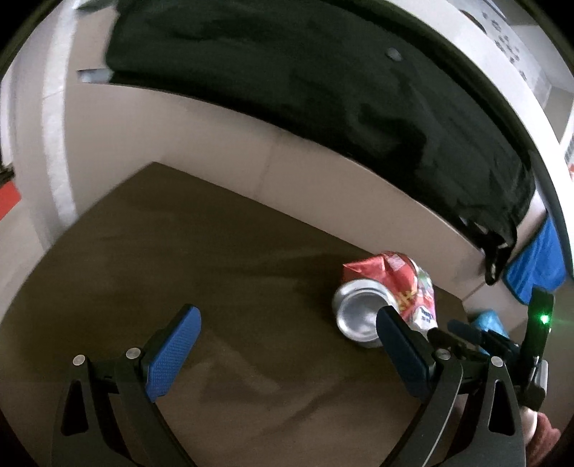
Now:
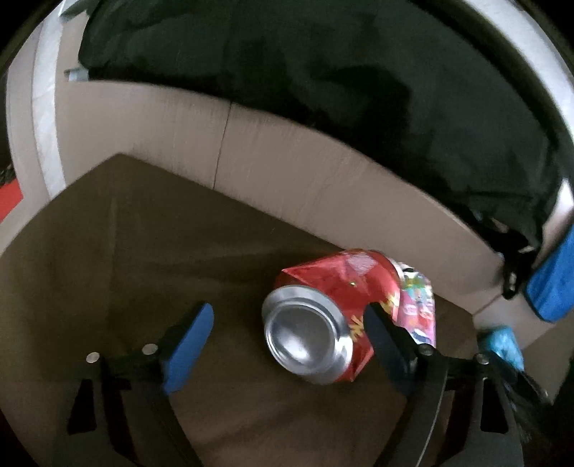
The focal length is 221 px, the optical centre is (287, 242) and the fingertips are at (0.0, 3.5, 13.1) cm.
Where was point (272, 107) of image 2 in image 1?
[319, 139]
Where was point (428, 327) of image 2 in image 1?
[431, 307]
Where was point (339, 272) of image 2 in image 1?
[382, 269]
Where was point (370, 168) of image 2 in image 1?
[389, 188]
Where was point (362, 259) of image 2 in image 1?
[395, 260]
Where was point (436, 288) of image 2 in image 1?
[434, 279]
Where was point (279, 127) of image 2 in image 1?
[323, 154]
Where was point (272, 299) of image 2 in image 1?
[345, 289]
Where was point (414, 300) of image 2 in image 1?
[421, 286]
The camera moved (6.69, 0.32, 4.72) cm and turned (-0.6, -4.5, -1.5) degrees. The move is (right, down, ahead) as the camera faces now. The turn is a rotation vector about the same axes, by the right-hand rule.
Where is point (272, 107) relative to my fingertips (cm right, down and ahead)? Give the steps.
Match in image 1: (319, 139)
Lens distortion: too large to triangulate
Depth by eye ≈ 15.9 cm
Right of the camera ≈ -1.3 cm
Down from the camera ≈ -11.2 cm
Offset = (right, down, depth) - fingertips = (-1.3, -11.2, 15.9) - (0.0, 3.5, 13.1) = (-1.3, -14.7, 2.8) cm
Would closing now pinch that exact spot? no
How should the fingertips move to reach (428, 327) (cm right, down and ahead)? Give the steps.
Match in image 1: (431, 307)
Lens distortion: too large to triangulate
Depth by eye ≈ 16.4 cm
Right of the camera ≈ 13.1 cm
Down from the camera ≈ 7.9 cm
Offset = (right, down, depth) - fingertips = (13.1, 7.9, 16.4) - (0.0, 3.5, 13.1) = (13.1, 4.4, 3.3) cm
Would closing now pinch that exact spot? no
